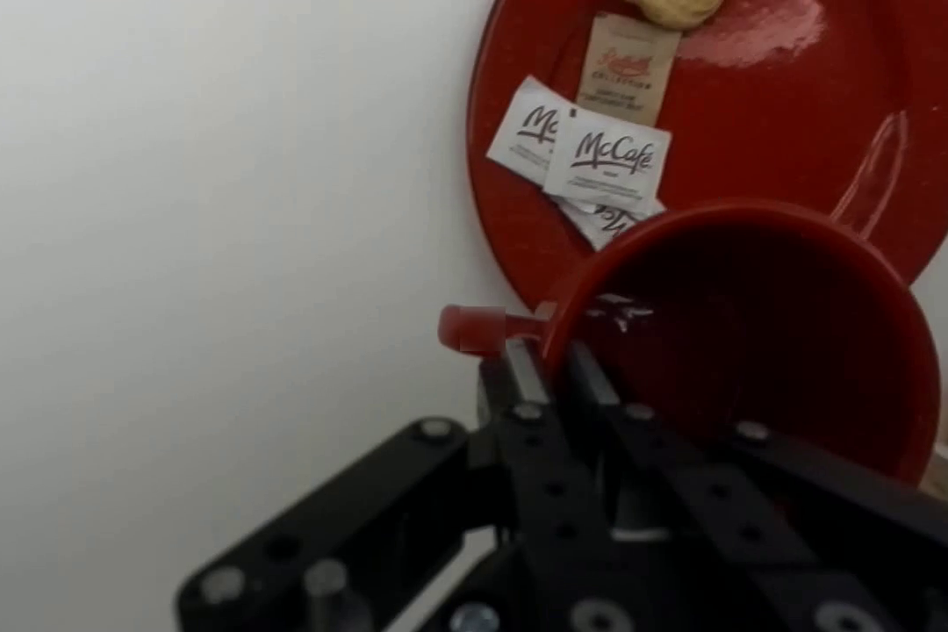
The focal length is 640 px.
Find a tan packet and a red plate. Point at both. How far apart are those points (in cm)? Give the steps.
Tan packet: at (631, 46), depth ≈ 30.5 cm
Red plate: at (822, 112), depth ≈ 31.9 cm
Offset in the image plane ≈ 10.3 cm
Depth offset = 31.9 - 30.5 = 1.4 cm
Straight-line distance = sqrt(offset in the image plane^2 + depth offset^2) = sqrt(10.3^2 + 1.4^2) = 10.4 cm
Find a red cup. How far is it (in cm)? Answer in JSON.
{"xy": [741, 310], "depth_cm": 20.6}
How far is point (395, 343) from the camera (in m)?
0.334
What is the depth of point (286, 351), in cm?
32.9
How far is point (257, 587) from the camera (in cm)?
8.3
